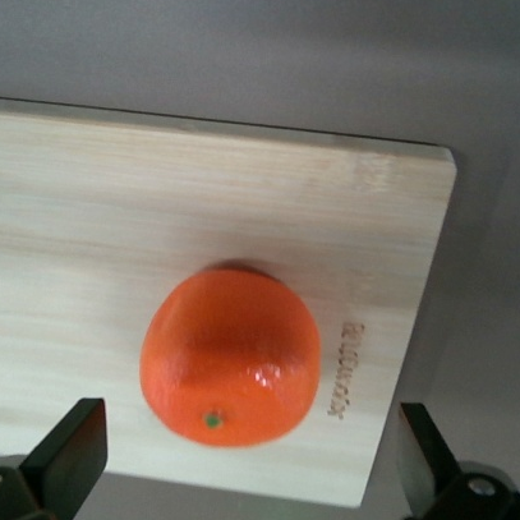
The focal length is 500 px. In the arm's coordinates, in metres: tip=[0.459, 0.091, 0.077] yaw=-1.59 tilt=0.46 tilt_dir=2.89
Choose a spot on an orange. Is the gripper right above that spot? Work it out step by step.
Orange: at (230, 354)
Where the gripper would land: (261, 382)
Offset right in the picture ≈ -0.011 m
Offset up in the picture ≈ 0.010 m
Picture right, in the arm's axes = (cos(yaw), sin(yaw)) = (cos(-1.59), sin(-1.59)) = (-0.019, -1.000)
Picture up, in the arm's axes = (-sin(yaw), cos(yaw)) = (1.000, -0.019)
Move = offset right * picture right + offset up * picture up = -0.011 * (-0.019, -1.000) + 0.010 * (1.000, -0.019) = (0.010, 0.011) m
New position = tip + move = (0.459, 0.091) + (0.010, 0.011) = (0.469, 0.102) m
Length of the move = sqrt(0.010^2 + 0.011^2) = 0.015 m
Lined up (within 0.02 m)? 0.015 < 0.02, so yes
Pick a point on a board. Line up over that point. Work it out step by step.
Board: at (37, 229)
Where the gripper would land: (261, 382)
Offset right in the picture ≈ -0.108 m
Offset up in the picture ≈ 0.032 m
Picture right, in the arm's axes = (cos(yaw), sin(yaw)) = (cos(-1.59), sin(-1.59)) = (-0.019, -1.000)
Picture up, in the arm's axes = (-sin(yaw), cos(yaw)) = (1.000, -0.019)
Move = offset right * picture right + offset up * picture up = -0.108 * (-0.019, -1.000) + 0.032 * (1.000, -0.019) = (0.034, 0.107) m
New position = tip + move = (0.459, 0.091) + (0.034, 0.107) = (0.493, 0.198) m
Length of the move = sqrt(0.034^2 + 0.107^2) = 0.112 m
Lined up before moving (within 0.02 m)? 0.112 >= 0.02, so no
